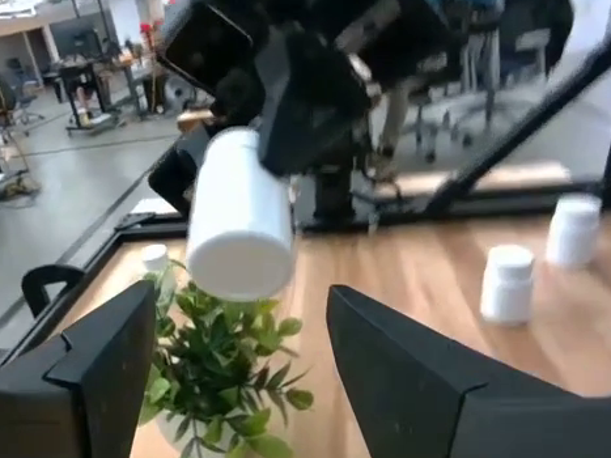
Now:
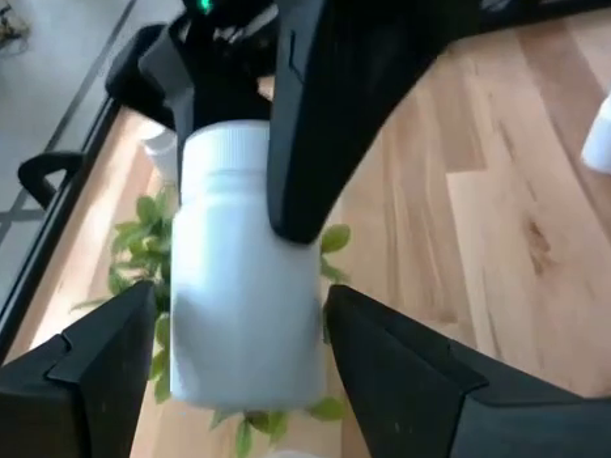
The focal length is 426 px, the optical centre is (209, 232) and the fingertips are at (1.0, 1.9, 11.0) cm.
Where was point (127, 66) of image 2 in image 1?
[169, 157]
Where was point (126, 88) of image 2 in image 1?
[163, 178]
